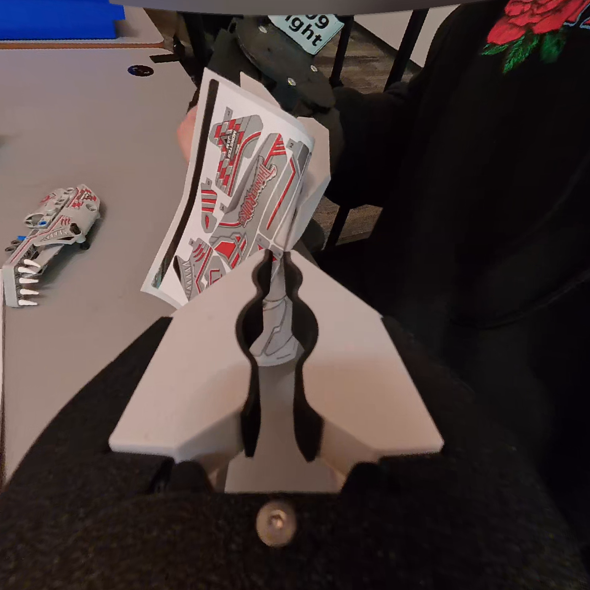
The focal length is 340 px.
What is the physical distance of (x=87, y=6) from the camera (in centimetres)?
46.5

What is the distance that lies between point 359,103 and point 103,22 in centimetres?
43.7

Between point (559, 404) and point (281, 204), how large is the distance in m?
0.17

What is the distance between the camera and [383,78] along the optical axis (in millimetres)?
2562

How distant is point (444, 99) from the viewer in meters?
0.27

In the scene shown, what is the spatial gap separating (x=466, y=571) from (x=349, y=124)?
363 millimetres

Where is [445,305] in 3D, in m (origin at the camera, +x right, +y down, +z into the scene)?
(0.098, 0.007, 0.227)

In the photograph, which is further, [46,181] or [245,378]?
[46,181]

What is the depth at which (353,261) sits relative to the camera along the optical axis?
0.33 metres

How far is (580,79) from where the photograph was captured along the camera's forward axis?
0.17 m

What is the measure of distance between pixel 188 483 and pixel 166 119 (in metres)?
0.46

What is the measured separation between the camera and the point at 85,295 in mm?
254

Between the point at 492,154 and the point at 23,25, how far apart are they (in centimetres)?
62.3

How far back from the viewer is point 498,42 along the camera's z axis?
213mm

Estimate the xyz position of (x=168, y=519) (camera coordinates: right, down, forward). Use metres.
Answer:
(-0.019, 0.033, 0.050)

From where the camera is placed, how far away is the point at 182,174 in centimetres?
36.0

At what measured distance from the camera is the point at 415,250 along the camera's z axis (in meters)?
0.25

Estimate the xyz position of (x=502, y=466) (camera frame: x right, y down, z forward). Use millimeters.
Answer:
(37, 31, 63)
